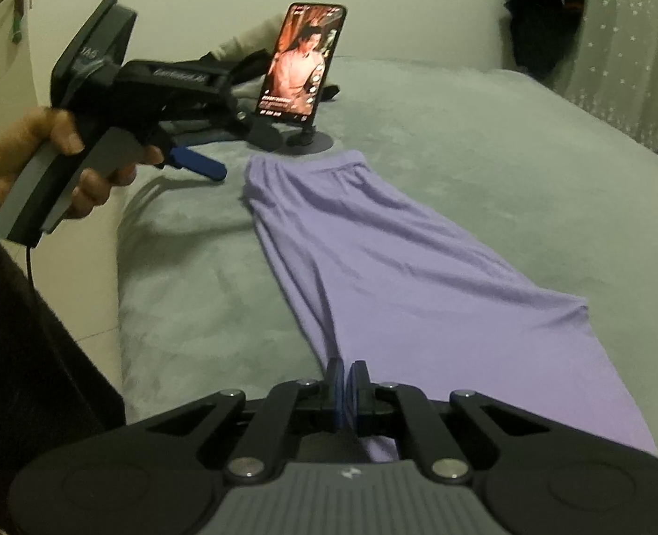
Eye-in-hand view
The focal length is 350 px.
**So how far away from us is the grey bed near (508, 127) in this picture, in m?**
0.563

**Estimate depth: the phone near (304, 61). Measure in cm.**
34.6

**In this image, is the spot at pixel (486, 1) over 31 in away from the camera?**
Yes

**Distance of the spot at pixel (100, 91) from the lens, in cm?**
16.5

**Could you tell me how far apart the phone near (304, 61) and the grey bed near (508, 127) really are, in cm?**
42.7

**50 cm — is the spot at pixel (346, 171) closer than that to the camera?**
Yes

